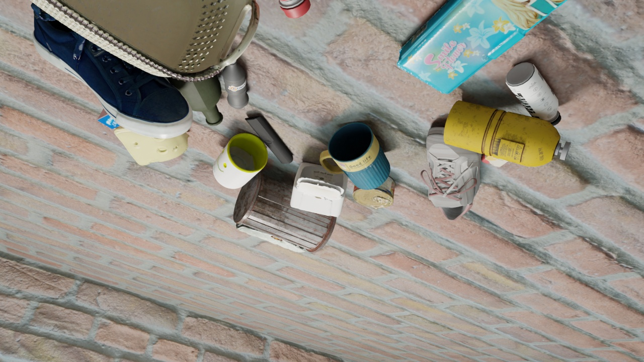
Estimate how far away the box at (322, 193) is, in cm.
89.8
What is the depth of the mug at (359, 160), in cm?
83.5
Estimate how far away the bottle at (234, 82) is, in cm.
74.6
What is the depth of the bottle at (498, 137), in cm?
66.9
